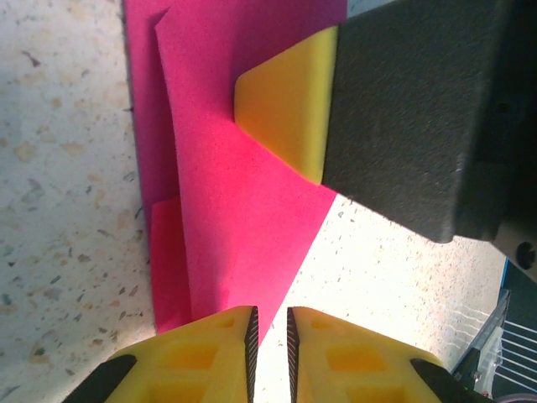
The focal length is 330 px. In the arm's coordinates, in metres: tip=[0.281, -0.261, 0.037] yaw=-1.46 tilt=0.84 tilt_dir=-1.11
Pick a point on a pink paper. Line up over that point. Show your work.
Pink paper: pixel (254, 216)
Spot straight below the gripper: (218, 290)
Error right in the picture ≈ 0.018 m
Error up in the picture ≈ 0.023 m
Picture right, in the arm's axes = (cos(yaw), sin(yaw)) = (cos(-1.46), sin(-1.46)) = (0.111, -0.994)
Picture up, in the arm's axes = (-sin(yaw), cos(yaw)) = (0.994, 0.111)
Move = error right × picture right + error up × picture up = 0.018 × (0.111, -0.994) + 0.023 × (0.994, 0.111) = (0.025, -0.015) m
Goal = tip + move = (0.281, -0.261) + (0.025, -0.015) = (0.306, -0.276) m
Distance to move = √(0.025² + (-0.015)²) = 0.029 m
Already lined up (within 0.02 m)? 0.029 ≥ 0.02, so no
